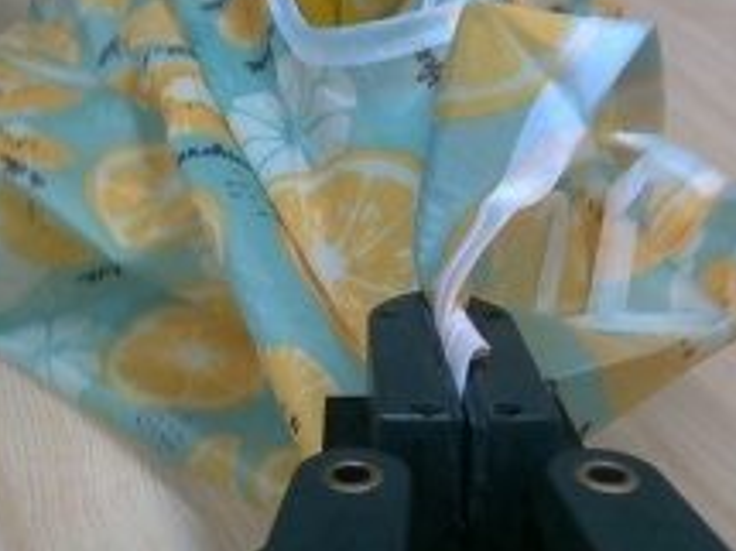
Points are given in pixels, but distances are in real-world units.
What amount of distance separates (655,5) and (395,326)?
15.64 inches

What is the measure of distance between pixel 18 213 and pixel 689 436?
204 mm

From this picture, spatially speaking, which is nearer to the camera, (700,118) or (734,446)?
(734,446)

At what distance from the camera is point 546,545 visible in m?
0.069

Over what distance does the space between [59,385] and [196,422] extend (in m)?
0.046

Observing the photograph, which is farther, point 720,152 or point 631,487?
point 720,152

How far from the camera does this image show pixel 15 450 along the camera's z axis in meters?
0.205

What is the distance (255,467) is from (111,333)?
6.1 cm

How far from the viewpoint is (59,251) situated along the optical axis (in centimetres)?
21.1

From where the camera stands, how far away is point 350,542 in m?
0.060

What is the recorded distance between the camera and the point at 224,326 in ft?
0.689

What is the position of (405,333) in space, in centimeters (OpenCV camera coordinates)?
(0.5, 0.8, 10.0)

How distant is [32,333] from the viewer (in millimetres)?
225

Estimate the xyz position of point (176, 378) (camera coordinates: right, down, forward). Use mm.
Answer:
(-54, 29, 210)

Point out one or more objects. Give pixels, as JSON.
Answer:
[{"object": "bag", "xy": [330, 224]}]

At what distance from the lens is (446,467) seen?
0.259 feet

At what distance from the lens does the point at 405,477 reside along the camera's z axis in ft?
0.228
